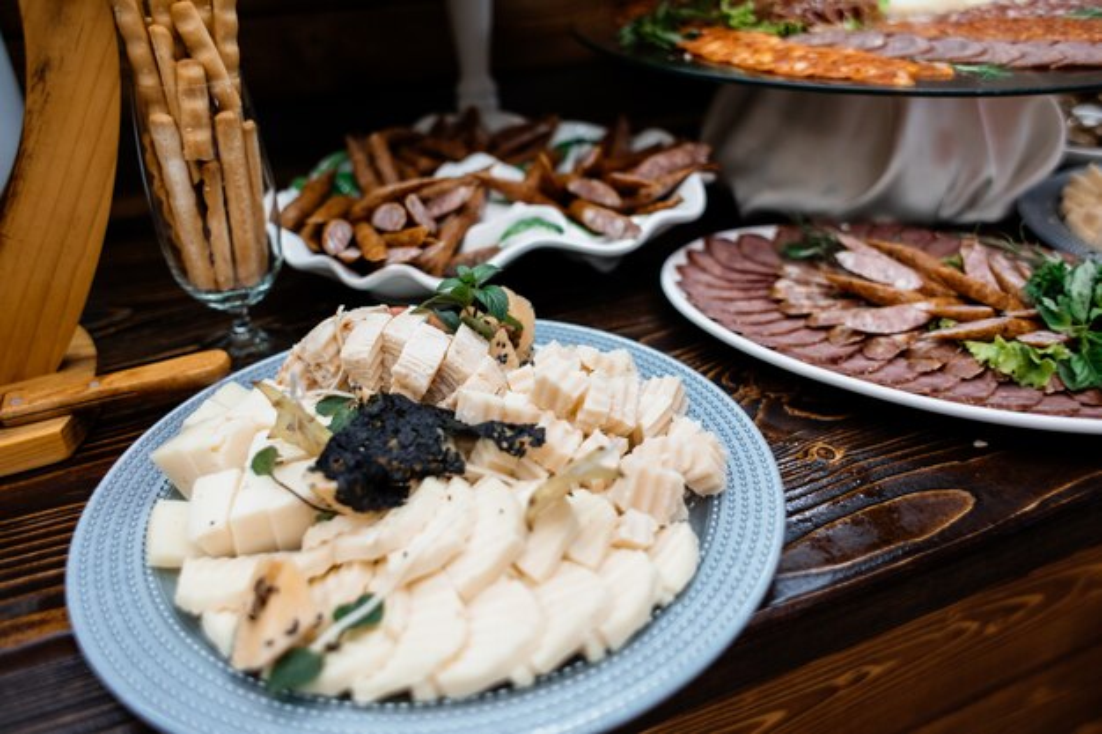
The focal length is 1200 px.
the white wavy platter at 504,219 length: 28 centimeters.
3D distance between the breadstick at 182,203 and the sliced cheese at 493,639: 35 centimeters.
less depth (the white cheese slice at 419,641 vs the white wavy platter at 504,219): The white cheese slice.
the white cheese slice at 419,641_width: 3 centimeters.
